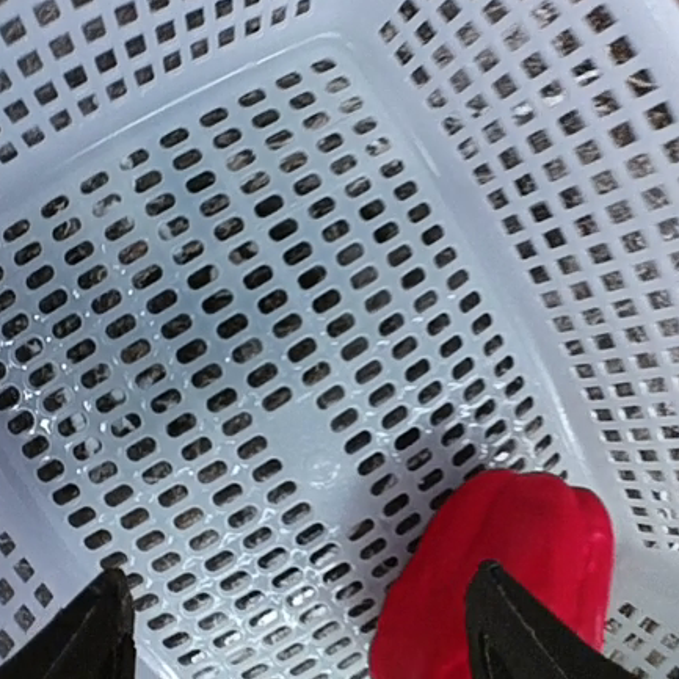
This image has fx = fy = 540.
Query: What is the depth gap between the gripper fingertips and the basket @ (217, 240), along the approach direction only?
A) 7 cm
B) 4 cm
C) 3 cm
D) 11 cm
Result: D
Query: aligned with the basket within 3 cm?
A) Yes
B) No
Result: B
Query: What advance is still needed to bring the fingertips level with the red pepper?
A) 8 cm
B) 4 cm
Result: B
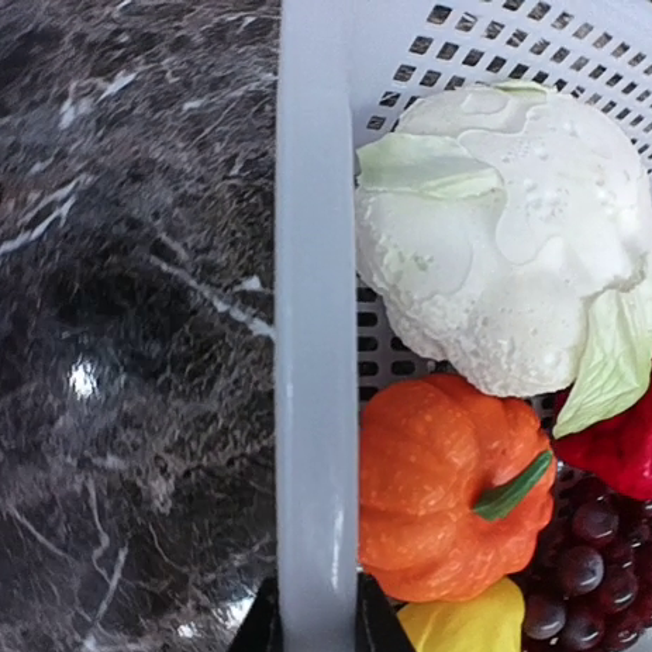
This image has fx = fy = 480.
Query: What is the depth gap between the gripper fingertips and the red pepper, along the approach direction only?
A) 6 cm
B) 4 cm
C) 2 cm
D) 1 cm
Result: A
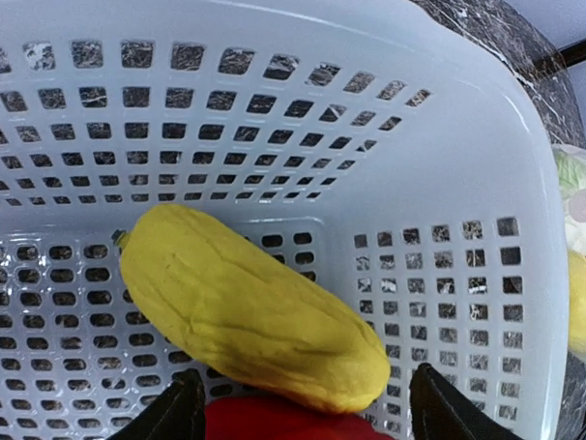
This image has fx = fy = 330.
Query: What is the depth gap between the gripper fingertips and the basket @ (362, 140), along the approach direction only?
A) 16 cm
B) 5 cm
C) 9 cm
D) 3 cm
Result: B
